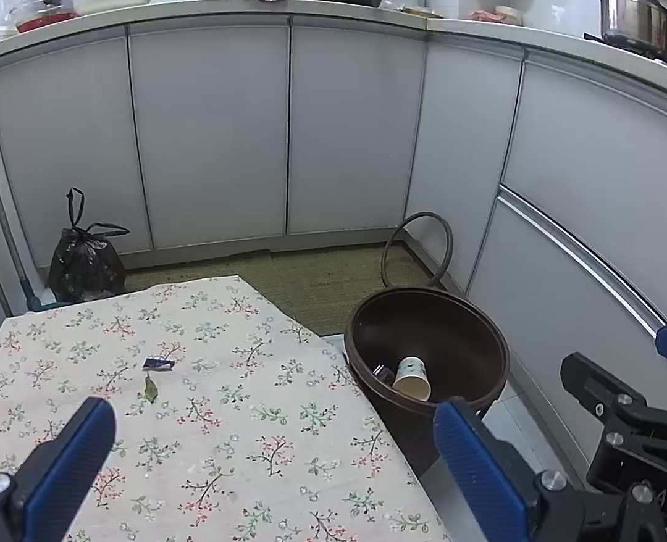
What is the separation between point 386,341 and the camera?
67.7 centimetres

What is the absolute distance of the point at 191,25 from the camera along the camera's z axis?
727 millimetres

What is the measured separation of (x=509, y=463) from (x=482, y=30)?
937 mm

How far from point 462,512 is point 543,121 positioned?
0.770 m

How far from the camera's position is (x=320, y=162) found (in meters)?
1.061

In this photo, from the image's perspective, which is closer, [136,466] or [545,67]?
[136,466]

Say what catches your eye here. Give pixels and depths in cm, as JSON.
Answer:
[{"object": "floral worktop", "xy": [228, 499], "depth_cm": 33.9}, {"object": "blue wrapper", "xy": [159, 363], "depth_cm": 47.3}]

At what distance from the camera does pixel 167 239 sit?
1027mm

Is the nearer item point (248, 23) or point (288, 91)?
point (248, 23)

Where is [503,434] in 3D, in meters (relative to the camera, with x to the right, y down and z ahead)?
(0.392, 0.351, 0.732)

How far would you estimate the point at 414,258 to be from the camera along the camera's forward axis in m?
1.285

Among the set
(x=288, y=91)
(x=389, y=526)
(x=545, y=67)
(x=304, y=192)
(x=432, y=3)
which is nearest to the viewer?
(x=389, y=526)

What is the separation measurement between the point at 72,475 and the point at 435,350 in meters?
0.677

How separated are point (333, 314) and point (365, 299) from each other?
413 millimetres

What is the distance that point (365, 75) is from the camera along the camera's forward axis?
95.2 centimetres

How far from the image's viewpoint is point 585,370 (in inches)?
5.48

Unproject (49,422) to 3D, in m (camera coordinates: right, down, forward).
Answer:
(-0.362, 0.196, 0.362)

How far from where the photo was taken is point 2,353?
0.419 metres
